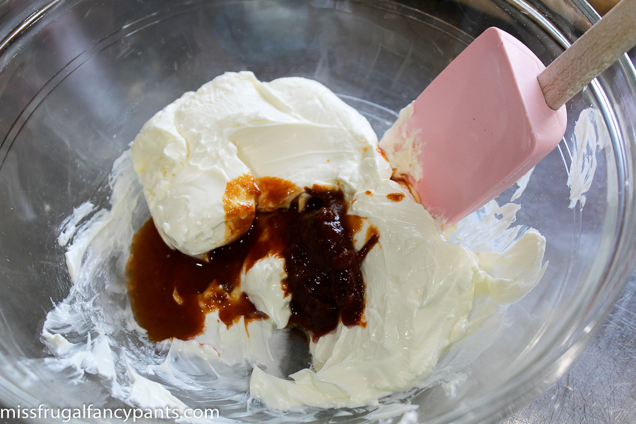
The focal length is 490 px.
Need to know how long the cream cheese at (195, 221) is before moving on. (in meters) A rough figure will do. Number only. 0.19
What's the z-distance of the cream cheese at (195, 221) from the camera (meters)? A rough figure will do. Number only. 0.19
